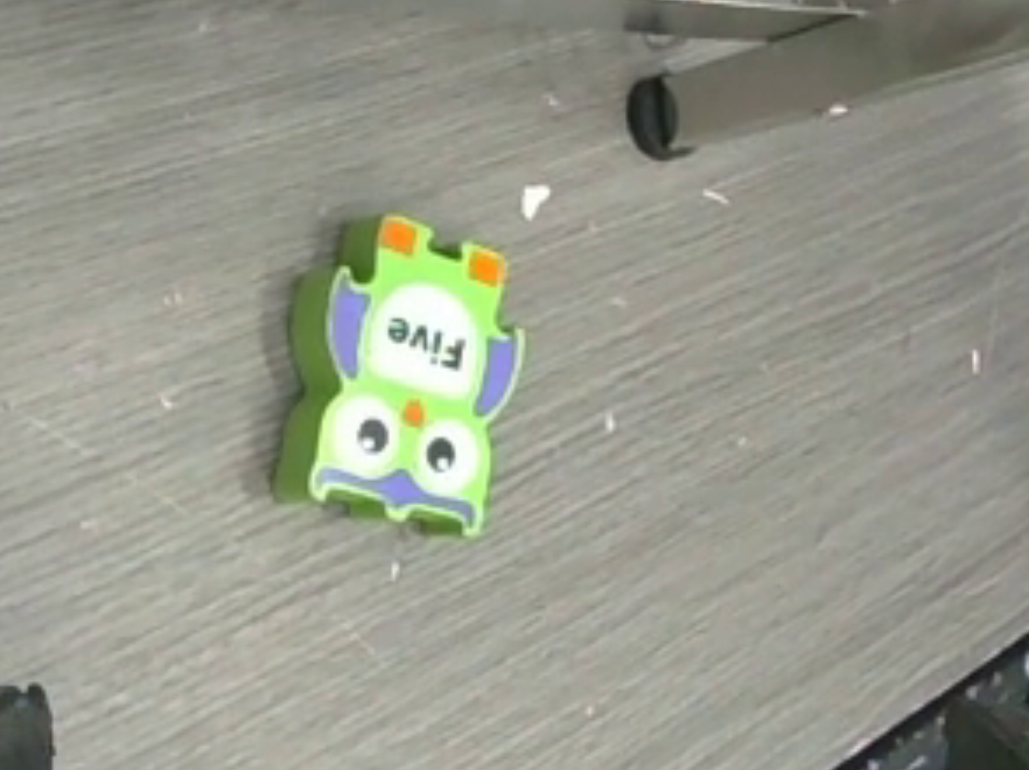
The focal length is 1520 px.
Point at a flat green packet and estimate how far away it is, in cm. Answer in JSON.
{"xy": [407, 372], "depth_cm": 35.4}
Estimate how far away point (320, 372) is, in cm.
34.8
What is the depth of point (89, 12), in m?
0.327
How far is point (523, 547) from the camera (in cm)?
39.8
